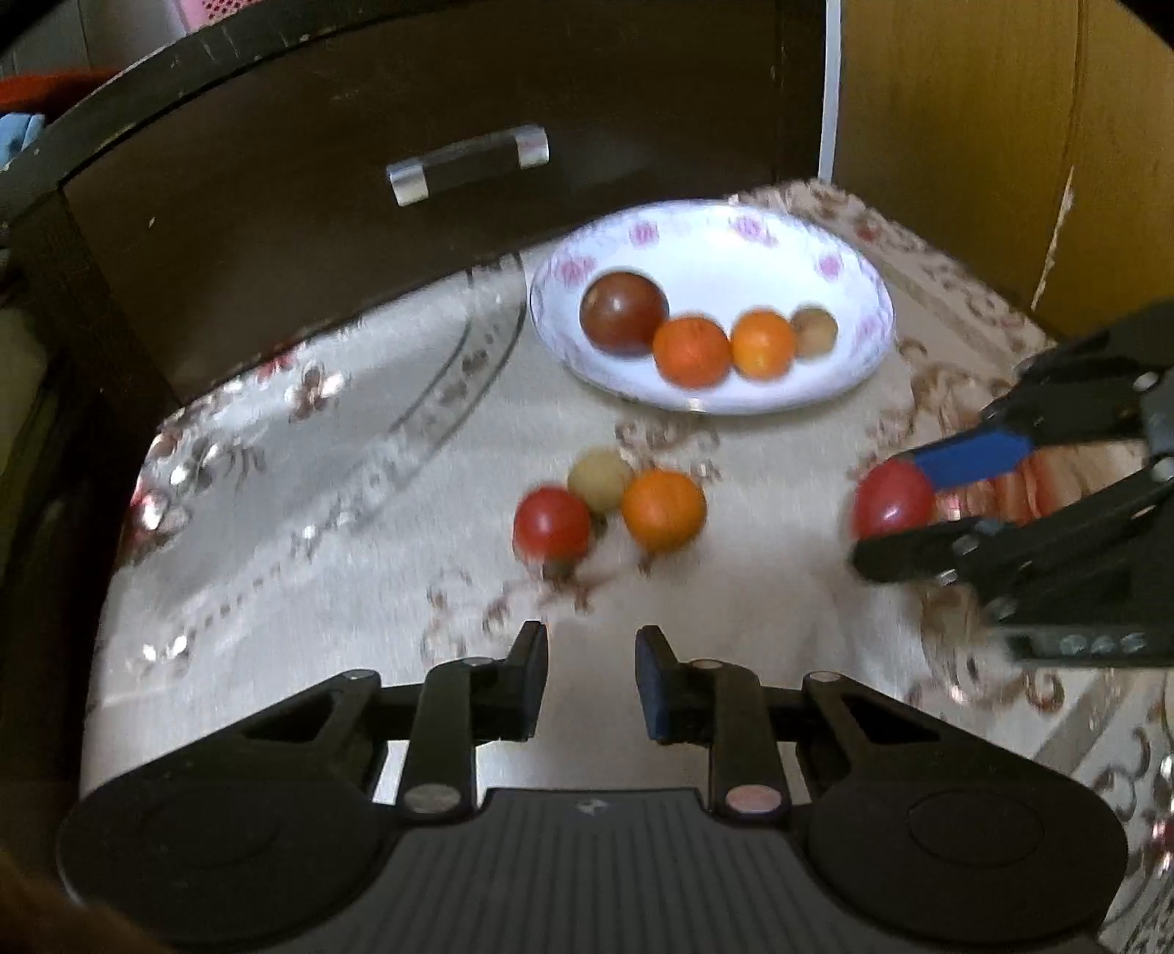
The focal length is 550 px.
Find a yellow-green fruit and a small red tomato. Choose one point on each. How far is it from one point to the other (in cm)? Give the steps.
Yellow-green fruit: pixel (600, 481), depth ≈ 20.1 cm
Small red tomato: pixel (551, 523), depth ≈ 18.2 cm
Gap in the image plane ≈ 2.2 cm
Depth gap = 20.1 - 18.2 = 1.9 cm
Straight-line distance = √(gap in the image plane² + depth gap²) = √(2.2² + 1.9²) = 2.9 cm
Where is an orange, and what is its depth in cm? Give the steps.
Location: (662, 509)
Edge pixels: (646, 468), (681, 549)
Apparent span = √((681 - 646)² + (549 - 468)²) = 88 px
True span ≈ 3.2 cm
Depth = focal length · true span / apparent span = 550 · 3.2 / 88 = 20.0 cm
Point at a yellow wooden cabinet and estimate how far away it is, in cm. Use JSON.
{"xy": [990, 147], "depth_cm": 46.5}
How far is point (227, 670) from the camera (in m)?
0.180
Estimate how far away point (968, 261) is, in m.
0.608
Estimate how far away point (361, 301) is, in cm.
29.1
